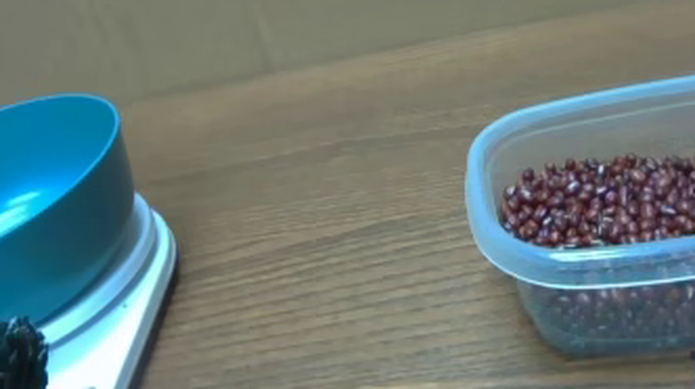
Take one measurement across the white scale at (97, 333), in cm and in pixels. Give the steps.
Actual span ≈ 5.1 cm
Edge pixels: (40, 327), (136, 363)
Span in the image = √((136 - 40)² + (363 - 327)²) = 103 px
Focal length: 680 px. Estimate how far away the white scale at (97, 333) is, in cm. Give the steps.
Distance = focal length × actual span / span in the image = 680 × 5.1 / 103 = 33.7 cm
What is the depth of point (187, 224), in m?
0.455
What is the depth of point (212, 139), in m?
0.554
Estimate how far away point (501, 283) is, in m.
0.345
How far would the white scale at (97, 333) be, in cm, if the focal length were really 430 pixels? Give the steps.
Distance = focal length × actual span / span in the image = 430 × 5.1 / 103 = 21.3 cm
